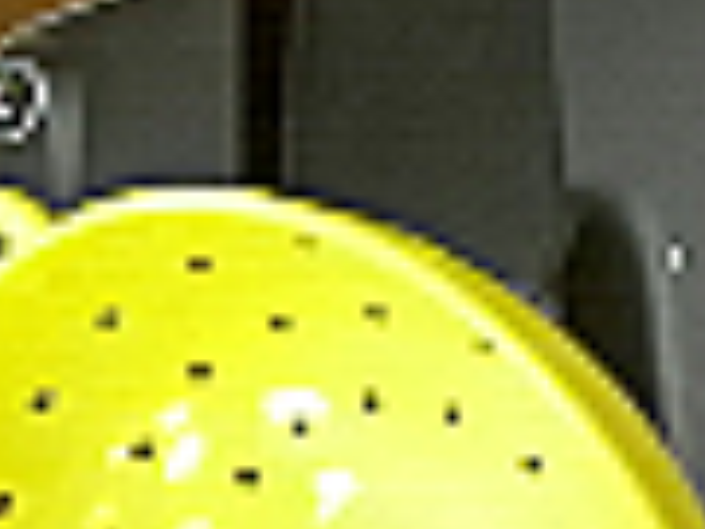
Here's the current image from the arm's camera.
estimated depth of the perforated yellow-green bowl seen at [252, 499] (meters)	0.16
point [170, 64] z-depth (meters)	0.65
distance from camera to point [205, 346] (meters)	0.15
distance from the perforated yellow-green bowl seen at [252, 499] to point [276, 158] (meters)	0.48
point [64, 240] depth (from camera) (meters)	0.14
